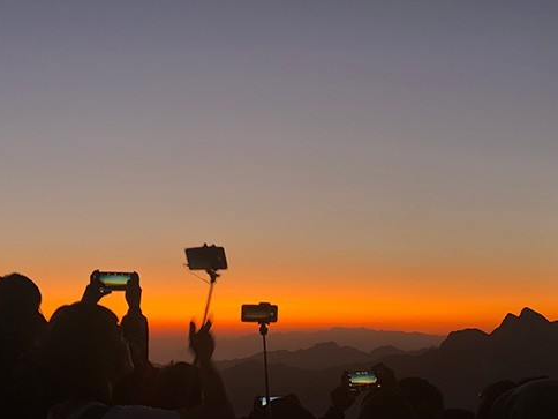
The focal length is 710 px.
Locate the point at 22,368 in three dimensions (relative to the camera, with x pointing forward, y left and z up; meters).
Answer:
(3.36, 1.24, -0.77)

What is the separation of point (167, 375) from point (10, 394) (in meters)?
0.92

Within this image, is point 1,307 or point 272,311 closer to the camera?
point 1,307

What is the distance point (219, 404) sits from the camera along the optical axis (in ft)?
9.43

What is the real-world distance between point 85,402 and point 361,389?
4430 mm

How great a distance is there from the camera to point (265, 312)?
776cm

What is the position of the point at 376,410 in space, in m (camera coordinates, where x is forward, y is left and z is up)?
(3.97, -0.55, -1.13)

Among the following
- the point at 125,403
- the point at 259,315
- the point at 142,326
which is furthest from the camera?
the point at 259,315

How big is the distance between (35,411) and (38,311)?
1.89ft

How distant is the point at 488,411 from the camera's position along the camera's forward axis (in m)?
3.85

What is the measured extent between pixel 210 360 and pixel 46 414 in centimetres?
81

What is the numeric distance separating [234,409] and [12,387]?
1.14 m

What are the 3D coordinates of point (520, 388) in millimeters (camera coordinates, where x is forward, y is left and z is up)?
(2687, -909, -674)

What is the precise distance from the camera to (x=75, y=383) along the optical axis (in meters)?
2.73

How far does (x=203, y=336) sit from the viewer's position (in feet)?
10.7

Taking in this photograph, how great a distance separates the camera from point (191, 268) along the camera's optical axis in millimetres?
4295

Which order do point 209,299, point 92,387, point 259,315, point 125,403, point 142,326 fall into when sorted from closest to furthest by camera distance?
point 92,387 < point 209,299 < point 125,403 < point 142,326 < point 259,315

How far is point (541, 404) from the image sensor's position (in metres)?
2.62

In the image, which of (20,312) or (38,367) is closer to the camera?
(38,367)

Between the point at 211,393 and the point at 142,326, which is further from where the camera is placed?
the point at 142,326

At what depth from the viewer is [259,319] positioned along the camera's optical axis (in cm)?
770

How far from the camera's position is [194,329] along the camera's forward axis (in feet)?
10.9

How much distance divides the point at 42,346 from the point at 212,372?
2.35 ft
